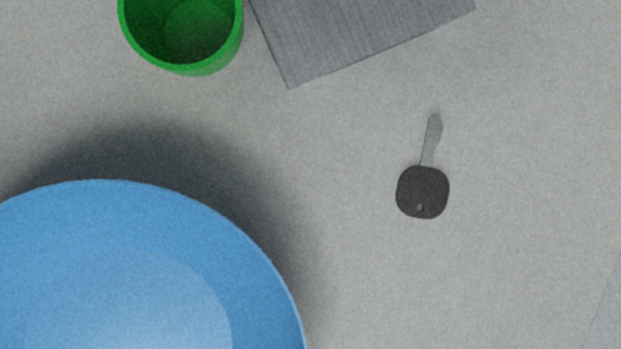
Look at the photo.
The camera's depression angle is 86 degrees.
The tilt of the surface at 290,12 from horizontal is 0 degrees.
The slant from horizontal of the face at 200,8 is 0 degrees.
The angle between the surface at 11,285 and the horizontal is 34 degrees.
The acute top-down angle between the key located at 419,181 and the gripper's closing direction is 79 degrees.
